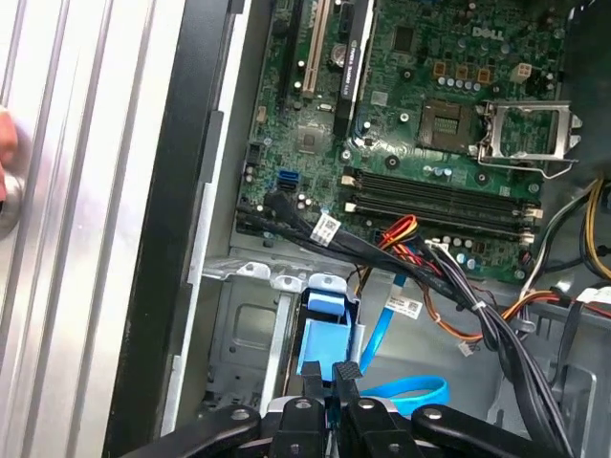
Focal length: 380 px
- Is the spot at (244, 313) more in the foreground than the spot at (220, 417)? Answer in JSON.
- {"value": false}
- distance from the spot at (385, 40) to the spot at (253, 167) in m? Answer in JSON.
- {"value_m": 0.156}
- I need to know if the spot at (315, 434) is closer than 0.16 meters to the camera. Answer in JSON.
- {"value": true}
